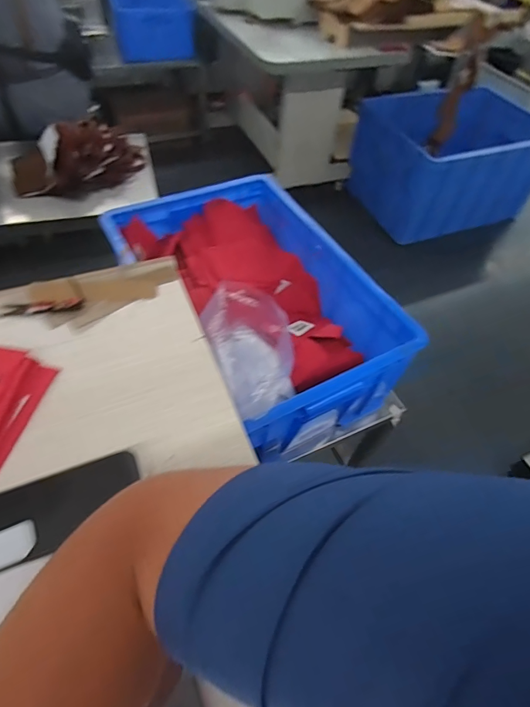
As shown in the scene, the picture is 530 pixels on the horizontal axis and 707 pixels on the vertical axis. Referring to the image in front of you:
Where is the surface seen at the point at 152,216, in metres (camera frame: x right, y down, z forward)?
(-0.220, -0.269, 0.791)

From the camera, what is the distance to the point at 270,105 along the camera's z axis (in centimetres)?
190.4

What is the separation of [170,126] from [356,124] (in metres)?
1.022

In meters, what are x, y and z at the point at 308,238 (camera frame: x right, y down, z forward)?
(0.084, -0.226, 0.789)

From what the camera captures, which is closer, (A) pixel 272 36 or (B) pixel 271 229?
(B) pixel 271 229

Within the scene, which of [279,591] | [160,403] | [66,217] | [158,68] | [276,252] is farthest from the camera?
[158,68]

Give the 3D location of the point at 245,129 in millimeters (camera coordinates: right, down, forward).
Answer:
(-104, -1227, 2210)

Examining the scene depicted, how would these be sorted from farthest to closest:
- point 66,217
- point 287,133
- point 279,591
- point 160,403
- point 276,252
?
1. point 287,133
2. point 66,217
3. point 276,252
4. point 160,403
5. point 279,591

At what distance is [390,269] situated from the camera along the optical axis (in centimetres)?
218.8

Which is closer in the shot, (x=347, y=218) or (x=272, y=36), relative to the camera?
(x=272, y=36)

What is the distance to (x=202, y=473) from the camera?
0.252 metres

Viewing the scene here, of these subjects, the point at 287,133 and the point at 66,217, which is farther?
the point at 287,133

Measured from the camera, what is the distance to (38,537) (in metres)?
0.356

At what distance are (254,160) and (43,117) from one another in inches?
47.93

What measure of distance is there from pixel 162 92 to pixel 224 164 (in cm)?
48.0

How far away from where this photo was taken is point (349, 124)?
1994 millimetres

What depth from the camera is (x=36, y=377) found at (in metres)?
0.468

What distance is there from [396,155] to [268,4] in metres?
0.804

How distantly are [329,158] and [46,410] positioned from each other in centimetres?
197.8

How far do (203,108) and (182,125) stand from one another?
0.151 meters

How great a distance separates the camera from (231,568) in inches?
7.42

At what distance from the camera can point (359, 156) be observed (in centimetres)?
202.1

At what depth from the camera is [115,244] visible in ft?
2.285
